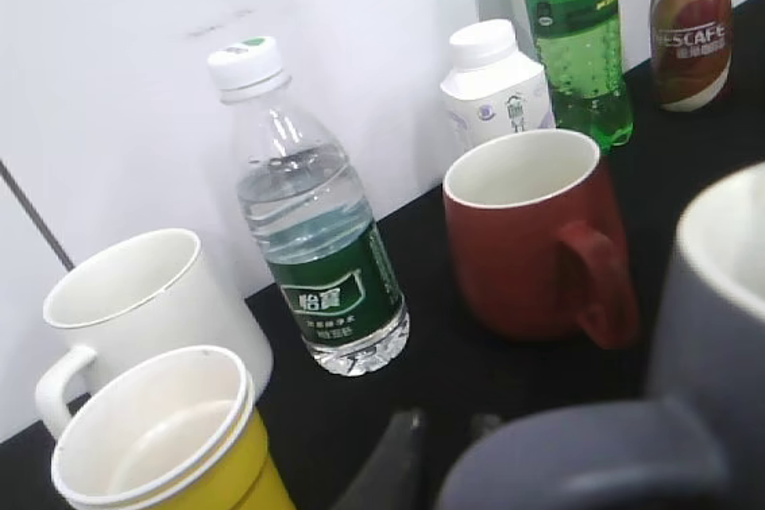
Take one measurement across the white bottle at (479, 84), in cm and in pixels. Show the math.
True size ≈ 6.1 cm
Endpoints: (443, 94), (542, 68)
Size in pixels = √((542 - 443)² + (94 - 68)²) = 102 px
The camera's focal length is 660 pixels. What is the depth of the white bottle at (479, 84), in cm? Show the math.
Depth = focal length × true size / size in pixels = 660 × 6.1 / 102 = 39.5 cm
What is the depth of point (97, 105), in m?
0.35
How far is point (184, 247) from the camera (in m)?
0.34
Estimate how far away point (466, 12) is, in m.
0.47
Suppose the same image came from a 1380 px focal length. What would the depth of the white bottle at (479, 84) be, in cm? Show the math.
Depth = focal length × true size / size in pixels = 1380 × 6.1 / 102 = 82.5 cm
